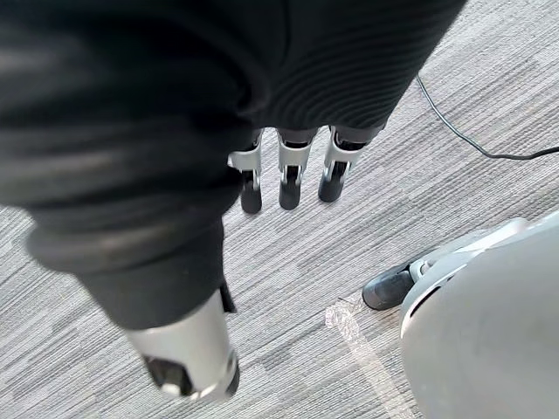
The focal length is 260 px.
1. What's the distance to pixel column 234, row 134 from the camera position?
The camera is 0.054 m from pixel column 234, row 134.
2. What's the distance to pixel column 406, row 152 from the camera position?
0.580 m from the camera.
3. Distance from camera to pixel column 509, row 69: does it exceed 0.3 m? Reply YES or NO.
YES
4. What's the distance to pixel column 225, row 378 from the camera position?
The depth is 0.083 m.
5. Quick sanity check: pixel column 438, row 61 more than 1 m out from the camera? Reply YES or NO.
NO
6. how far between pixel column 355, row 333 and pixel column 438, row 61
About 0.629 m, straight-line.
